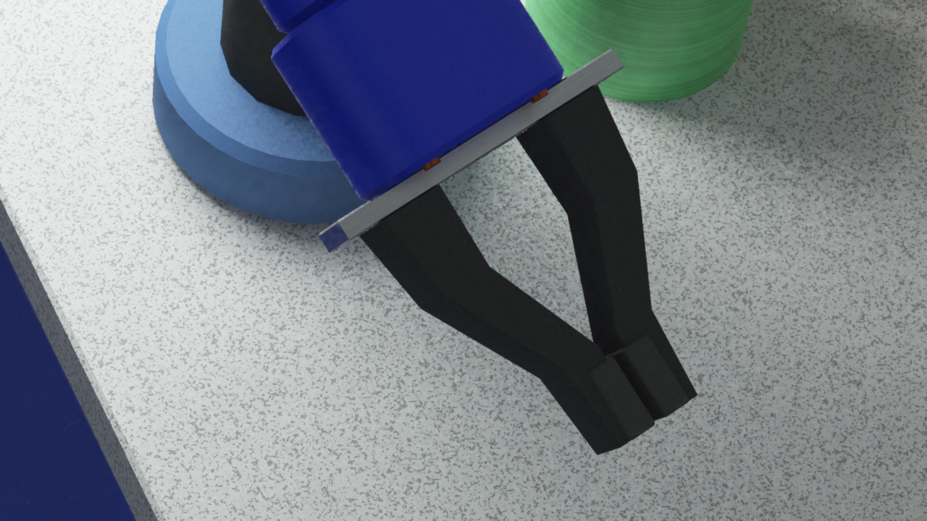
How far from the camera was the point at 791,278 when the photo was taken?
1142 mm

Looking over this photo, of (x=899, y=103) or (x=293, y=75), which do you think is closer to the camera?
(x=293, y=75)

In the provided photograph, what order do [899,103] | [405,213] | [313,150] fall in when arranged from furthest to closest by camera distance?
[899,103]
[313,150]
[405,213]

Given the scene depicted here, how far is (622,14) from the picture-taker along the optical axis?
114.4 cm

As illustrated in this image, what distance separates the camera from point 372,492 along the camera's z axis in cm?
107.1

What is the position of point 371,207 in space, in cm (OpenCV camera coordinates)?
(-2.3, -1.3, 79.8)

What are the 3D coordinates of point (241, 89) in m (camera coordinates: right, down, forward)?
(-0.078, -0.060, 1.120)

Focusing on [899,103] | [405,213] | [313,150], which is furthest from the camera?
[899,103]

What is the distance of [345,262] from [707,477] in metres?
0.149

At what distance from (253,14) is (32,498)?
0.948 metres

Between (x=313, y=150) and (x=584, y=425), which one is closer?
(x=584, y=425)

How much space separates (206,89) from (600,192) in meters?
0.331

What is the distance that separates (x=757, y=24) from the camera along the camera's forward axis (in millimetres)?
1210

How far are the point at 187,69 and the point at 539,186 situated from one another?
0.440ft

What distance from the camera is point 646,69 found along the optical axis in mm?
1166

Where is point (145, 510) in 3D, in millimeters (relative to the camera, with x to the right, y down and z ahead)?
(-106, 84, 1070)

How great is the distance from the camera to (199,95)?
111.7 cm

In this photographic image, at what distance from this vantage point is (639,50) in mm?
1158

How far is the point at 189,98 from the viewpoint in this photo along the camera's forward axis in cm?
111.6

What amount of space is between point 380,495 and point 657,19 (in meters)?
0.204

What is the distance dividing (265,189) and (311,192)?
0.64 inches

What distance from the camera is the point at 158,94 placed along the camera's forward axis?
1131mm
